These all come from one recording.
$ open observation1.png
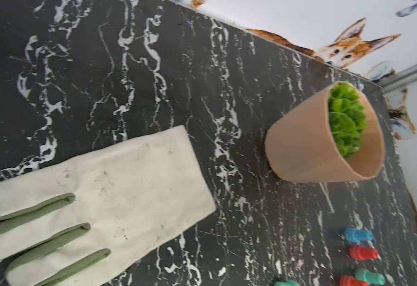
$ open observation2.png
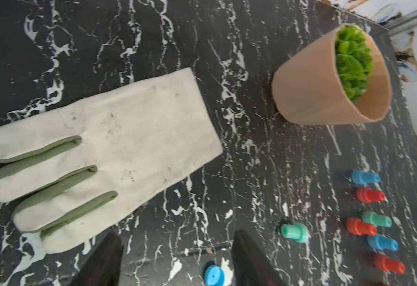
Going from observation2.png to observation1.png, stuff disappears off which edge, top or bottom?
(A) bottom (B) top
(A) bottom

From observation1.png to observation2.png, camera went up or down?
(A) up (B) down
(B) down

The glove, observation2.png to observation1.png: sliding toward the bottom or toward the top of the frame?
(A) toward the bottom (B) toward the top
(A) toward the bottom

